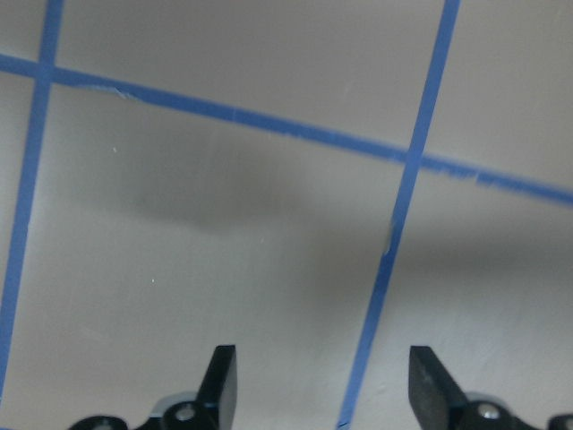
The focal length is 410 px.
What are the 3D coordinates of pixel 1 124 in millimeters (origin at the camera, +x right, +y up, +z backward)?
(-195, 61, -277)

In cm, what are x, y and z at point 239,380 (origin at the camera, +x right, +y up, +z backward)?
(-3.9, -12.8, -32.0)

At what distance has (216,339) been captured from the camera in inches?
12.33

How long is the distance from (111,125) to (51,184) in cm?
5.9

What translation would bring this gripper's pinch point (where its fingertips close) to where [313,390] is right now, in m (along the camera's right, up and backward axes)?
(0.007, -0.080, -0.166)

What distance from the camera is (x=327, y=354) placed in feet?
1.06

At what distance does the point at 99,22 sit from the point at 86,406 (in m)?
0.28

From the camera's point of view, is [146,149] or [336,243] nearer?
[146,149]

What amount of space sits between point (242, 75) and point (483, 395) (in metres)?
0.32

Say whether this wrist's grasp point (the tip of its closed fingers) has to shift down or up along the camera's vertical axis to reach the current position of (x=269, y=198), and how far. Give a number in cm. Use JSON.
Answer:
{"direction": "up", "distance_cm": 7.0}

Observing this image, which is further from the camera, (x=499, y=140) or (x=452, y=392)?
(x=499, y=140)

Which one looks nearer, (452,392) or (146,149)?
(452,392)

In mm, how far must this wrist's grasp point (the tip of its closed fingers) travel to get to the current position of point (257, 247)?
154

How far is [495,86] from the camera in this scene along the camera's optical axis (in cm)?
31.4

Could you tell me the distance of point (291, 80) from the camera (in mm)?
298

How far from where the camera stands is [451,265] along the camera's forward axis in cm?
32.5

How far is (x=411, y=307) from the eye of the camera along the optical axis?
325mm

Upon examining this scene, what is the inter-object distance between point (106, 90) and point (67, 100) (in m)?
0.03

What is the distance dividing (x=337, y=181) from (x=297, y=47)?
0.10 m

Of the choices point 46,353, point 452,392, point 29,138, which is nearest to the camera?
point 452,392

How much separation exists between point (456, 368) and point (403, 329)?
0.192 feet

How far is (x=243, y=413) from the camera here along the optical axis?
0.33 metres

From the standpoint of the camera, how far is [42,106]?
278mm

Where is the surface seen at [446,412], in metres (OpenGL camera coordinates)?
(0.044, -0.056, -0.116)

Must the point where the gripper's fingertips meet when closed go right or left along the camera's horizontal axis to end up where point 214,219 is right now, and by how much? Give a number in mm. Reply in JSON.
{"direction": "left", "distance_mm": 67}

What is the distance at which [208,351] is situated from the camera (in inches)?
12.37

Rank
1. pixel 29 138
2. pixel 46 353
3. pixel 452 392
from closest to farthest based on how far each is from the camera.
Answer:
1. pixel 452 392
2. pixel 29 138
3. pixel 46 353
